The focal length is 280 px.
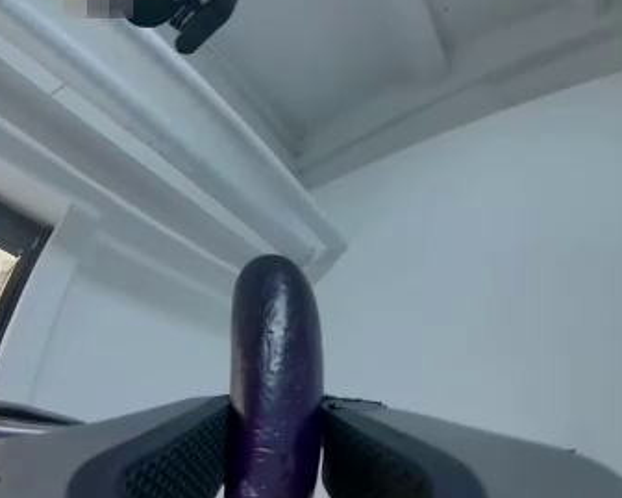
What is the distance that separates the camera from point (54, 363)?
592 mm

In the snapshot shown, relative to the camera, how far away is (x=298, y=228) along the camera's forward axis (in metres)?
1.425

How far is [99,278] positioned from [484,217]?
152.8 centimetres

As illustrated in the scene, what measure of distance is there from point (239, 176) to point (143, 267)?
0.535 metres

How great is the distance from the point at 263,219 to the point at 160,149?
53.3 centimetres

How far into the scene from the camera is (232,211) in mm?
1185

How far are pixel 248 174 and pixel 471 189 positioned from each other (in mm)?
991

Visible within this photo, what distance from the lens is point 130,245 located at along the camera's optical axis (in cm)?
97.5

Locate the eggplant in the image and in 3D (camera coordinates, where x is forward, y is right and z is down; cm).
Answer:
(278, 387), at (9.7, -1.1, 5.2)

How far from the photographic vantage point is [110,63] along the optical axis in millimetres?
612

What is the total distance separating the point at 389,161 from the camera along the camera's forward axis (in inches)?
62.13

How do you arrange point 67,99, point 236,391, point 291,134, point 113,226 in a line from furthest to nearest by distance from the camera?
1. point 291,134
2. point 113,226
3. point 67,99
4. point 236,391

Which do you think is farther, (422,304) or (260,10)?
(260,10)

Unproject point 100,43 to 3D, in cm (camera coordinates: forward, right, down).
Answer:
(55.6, -56.6, -59.4)

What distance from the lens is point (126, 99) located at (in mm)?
691

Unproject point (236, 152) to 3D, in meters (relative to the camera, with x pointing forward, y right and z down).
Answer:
(0.931, -0.257, -0.341)

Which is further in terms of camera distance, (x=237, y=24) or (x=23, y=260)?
(x=237, y=24)

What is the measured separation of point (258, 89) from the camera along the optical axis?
2121 mm
